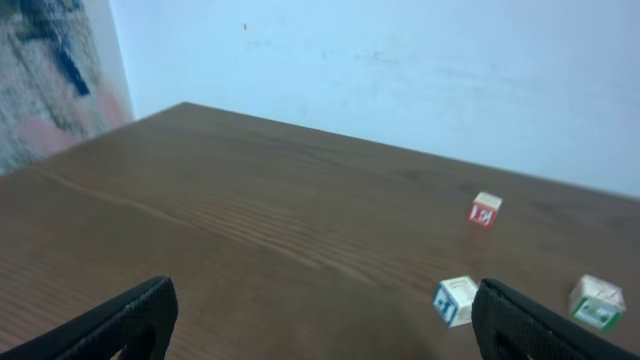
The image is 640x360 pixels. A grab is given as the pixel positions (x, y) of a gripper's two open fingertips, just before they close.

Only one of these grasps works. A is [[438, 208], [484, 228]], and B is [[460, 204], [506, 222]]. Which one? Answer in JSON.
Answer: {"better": "B", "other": "misses"}

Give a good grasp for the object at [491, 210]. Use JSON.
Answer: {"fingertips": [[463, 206], [502, 222]]}

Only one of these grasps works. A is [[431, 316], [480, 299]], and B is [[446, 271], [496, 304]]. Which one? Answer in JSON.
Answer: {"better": "A", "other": "misses"}

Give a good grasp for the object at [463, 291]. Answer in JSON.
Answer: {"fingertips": [[424, 290], [480, 321]]}

